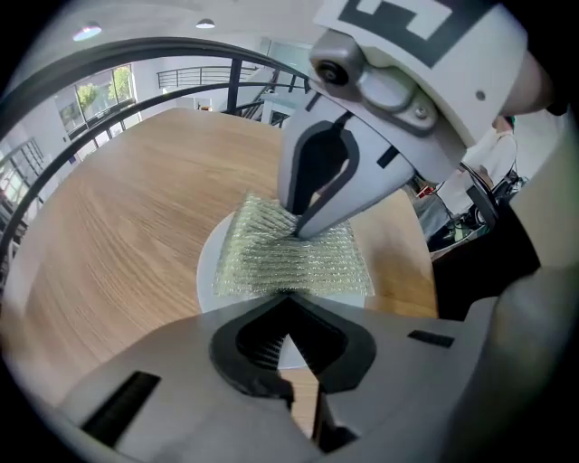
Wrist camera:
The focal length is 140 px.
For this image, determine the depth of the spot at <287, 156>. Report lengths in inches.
4.3

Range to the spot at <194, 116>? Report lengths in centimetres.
26.5

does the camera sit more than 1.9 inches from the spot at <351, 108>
yes

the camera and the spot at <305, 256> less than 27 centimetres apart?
yes

